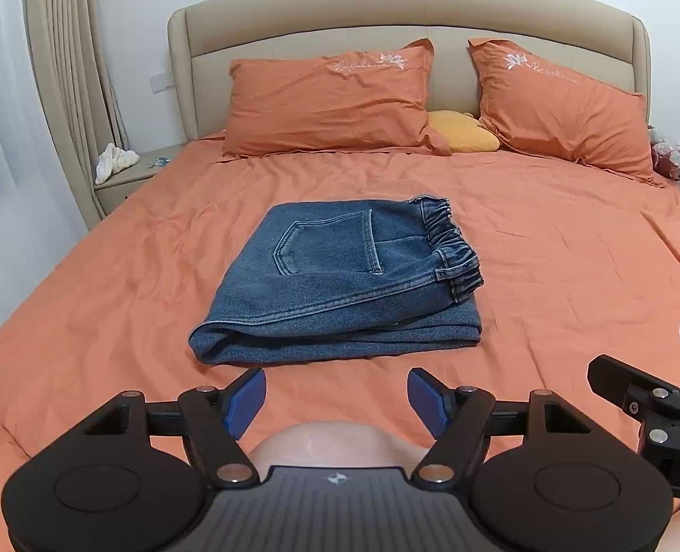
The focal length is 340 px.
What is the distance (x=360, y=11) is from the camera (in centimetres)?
88.5

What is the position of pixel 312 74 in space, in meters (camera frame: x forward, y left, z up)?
(0.854, 0.077, 0.577)

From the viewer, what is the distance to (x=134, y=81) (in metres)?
1.092

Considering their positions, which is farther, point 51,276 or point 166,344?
point 51,276

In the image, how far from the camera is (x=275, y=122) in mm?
879

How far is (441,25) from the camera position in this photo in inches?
34.69

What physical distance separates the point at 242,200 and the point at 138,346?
16.34 inches

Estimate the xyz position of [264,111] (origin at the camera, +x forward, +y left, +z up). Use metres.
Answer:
(0.881, 0.214, 0.473)

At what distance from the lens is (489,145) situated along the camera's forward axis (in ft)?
2.763

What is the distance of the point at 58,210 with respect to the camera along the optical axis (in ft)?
3.119

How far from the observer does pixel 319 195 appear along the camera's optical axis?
0.697m

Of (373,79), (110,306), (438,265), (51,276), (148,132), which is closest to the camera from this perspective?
(438,265)

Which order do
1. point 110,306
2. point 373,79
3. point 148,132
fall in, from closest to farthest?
point 110,306 → point 373,79 → point 148,132

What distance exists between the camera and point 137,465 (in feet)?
0.176

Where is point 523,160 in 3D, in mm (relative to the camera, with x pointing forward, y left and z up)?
(796, -495, 319)

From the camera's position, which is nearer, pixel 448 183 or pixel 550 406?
pixel 550 406

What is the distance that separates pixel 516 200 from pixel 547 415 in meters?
0.665

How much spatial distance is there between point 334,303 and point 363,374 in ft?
0.278

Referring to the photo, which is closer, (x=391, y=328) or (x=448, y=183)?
(x=391, y=328)

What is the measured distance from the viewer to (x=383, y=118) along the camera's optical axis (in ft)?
2.743

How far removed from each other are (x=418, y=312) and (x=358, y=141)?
0.641 metres

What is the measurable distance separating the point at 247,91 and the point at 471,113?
0.709m

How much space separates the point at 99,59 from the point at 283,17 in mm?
751
